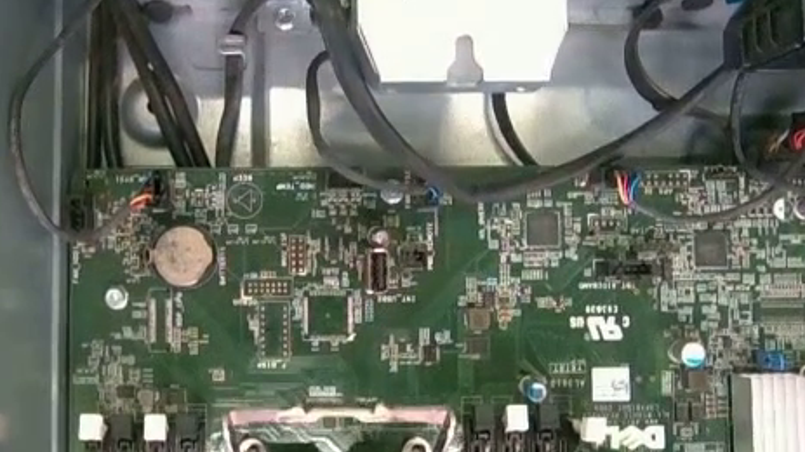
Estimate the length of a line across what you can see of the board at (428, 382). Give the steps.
Real span ≈ 23.5 cm
Endpoints: (69, 366), (772, 399)
Span in pixels = √((772 − 69)² + (399 − 366)²) = 704 px
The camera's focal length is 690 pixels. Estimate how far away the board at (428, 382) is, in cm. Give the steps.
Distance from the camera = focal length × real span ÷ span in pixels = 690 × 23.5 ÷ 704 = 23.0 cm
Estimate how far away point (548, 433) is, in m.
0.221
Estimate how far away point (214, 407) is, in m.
0.233
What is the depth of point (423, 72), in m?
0.156
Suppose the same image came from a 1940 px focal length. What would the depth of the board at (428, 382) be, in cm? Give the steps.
Distance from the camera = focal length × real span ÷ span in pixels = 1940 × 23.5 ÷ 704 = 64.8 cm
